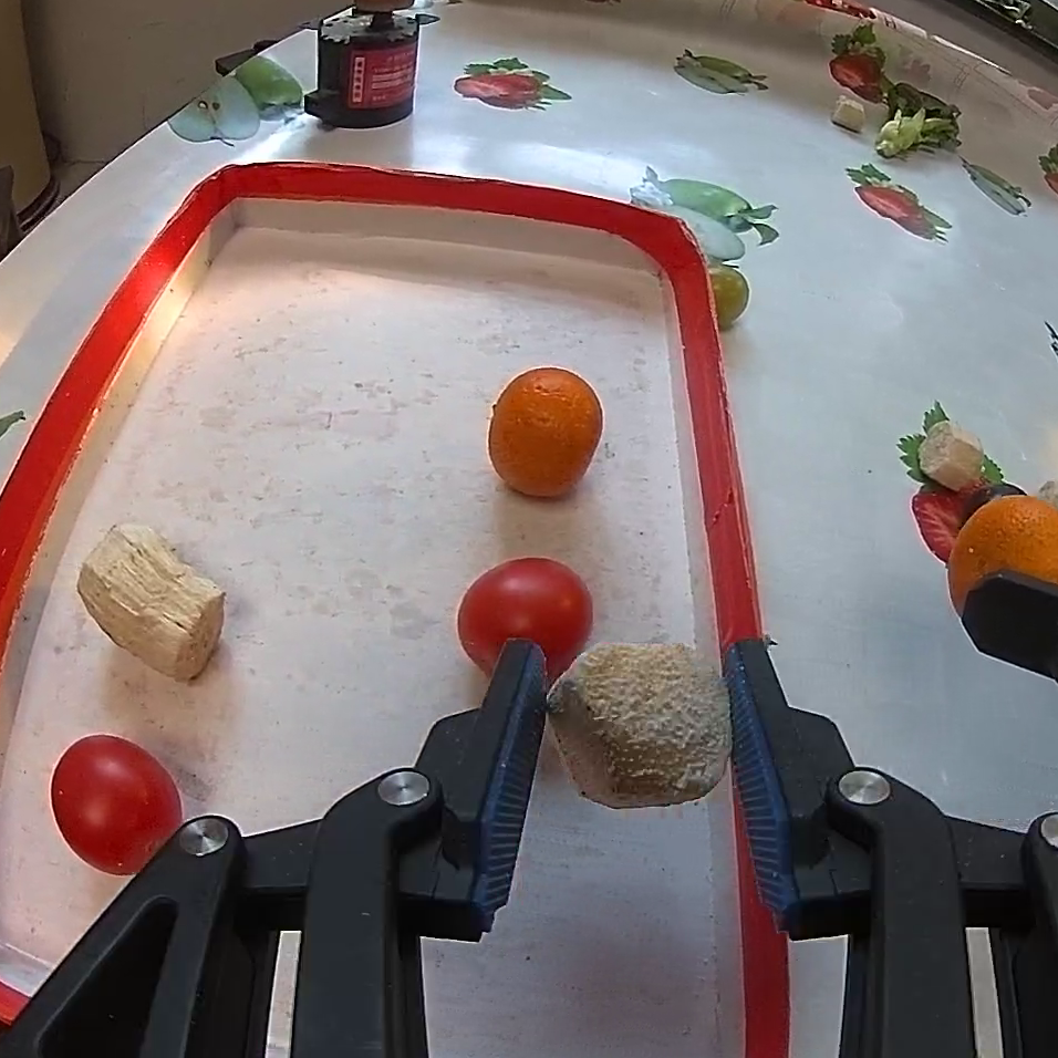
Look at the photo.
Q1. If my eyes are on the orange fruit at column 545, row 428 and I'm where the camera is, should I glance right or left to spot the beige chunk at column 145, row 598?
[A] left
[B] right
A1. [A]

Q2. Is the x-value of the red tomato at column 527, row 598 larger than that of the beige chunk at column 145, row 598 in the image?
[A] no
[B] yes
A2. [B]

